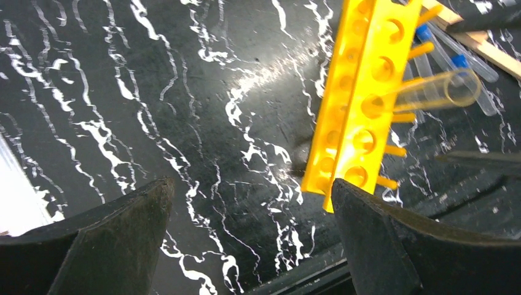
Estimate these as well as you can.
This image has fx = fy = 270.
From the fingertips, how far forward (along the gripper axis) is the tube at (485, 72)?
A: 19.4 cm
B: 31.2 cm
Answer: A
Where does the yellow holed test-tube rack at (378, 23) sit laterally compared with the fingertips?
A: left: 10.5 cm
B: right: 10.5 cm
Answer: B
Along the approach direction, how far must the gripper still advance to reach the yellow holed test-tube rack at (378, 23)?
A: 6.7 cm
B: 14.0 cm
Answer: B
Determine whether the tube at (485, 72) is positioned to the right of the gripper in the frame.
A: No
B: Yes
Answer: B
